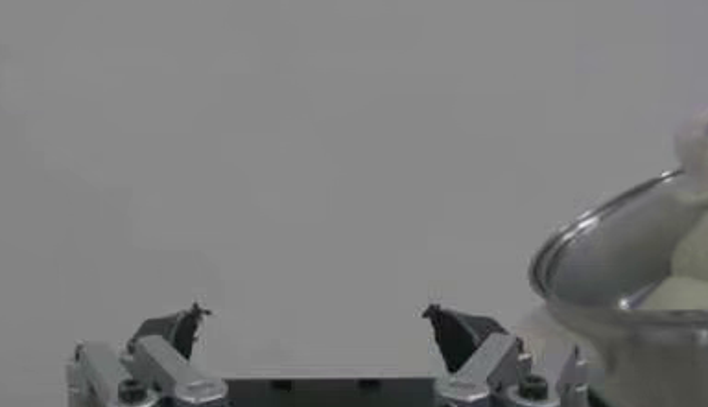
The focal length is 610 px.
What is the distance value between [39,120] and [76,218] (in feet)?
0.376

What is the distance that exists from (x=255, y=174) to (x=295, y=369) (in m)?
0.223

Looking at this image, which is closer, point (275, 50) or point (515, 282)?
point (275, 50)

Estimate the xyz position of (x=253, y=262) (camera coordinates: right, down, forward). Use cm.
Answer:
(-11.2, 6.5, 66.6)

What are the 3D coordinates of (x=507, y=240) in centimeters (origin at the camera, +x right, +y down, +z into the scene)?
(16.5, 3.9, 68.8)

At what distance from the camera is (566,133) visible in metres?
0.678

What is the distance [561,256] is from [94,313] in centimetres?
48.9

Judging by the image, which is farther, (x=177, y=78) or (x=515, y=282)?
(x=515, y=282)

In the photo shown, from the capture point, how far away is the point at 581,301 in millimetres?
441

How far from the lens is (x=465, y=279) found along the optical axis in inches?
27.13

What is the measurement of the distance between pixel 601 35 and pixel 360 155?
0.284 metres

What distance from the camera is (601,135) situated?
0.681 meters

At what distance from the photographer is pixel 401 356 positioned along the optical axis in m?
0.693

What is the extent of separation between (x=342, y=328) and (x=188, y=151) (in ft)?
0.848

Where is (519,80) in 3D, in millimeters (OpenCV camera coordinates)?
(174, -132, 666)

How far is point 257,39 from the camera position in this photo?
25.13 inches

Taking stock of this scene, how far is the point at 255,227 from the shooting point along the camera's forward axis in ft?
2.171

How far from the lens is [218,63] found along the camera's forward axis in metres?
0.638

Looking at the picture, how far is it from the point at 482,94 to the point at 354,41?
0.148 meters

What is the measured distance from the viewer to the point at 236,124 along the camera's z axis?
2.122ft
